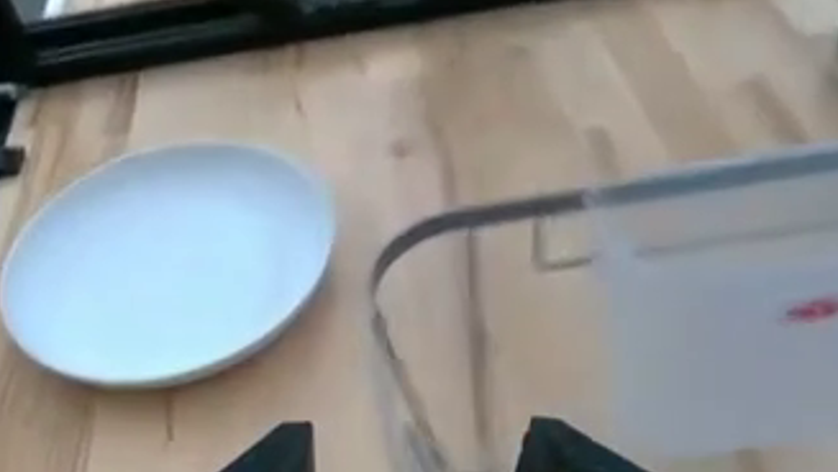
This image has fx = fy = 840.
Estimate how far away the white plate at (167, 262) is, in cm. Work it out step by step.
True span: about 18.8 cm
Opposite edges: (6, 265), (324, 265)
Apparent span = 324 - 6 = 318 px
Depth = focal length * true span / apparent span = 840 * 18.8 / 318 = 49.7 cm
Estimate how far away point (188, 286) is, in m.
0.486
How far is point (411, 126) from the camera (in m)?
0.565
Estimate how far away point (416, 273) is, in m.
0.476
